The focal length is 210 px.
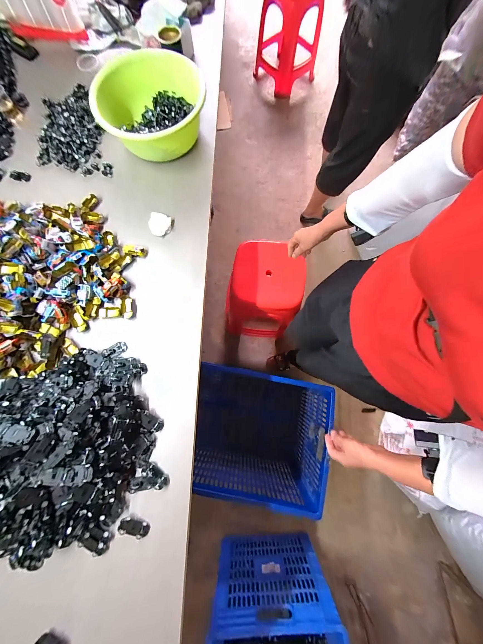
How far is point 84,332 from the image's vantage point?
22.68 inches

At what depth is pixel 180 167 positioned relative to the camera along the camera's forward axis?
2.251ft

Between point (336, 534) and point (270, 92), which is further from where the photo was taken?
point (270, 92)

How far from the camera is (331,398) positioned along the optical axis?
826mm

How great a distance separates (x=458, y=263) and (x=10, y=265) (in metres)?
0.880

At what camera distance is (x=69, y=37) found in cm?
77.0

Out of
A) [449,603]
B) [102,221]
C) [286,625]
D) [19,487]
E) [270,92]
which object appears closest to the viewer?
[19,487]

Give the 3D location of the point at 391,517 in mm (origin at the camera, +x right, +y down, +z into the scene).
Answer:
(823, 1075, 1160)

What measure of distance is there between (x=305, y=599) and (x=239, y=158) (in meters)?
2.351

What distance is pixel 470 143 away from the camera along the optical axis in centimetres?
22.6

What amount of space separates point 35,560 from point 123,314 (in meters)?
0.575

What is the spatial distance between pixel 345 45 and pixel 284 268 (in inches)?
29.51

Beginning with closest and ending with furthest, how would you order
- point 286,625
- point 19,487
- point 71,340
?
point 19,487, point 71,340, point 286,625

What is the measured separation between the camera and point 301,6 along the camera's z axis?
4.085ft

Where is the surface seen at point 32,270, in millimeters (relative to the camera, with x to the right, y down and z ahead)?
(-569, -141, 574)

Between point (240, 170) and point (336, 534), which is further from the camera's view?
point (240, 170)

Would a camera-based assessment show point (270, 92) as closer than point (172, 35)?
No

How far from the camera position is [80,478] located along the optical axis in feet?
1.388

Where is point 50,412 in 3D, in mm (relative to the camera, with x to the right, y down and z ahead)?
(-411, 196, 455)

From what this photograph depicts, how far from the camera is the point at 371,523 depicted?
45.29 inches

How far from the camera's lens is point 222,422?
115.6 cm

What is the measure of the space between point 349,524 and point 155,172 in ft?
6.068

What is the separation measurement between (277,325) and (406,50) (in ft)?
3.307
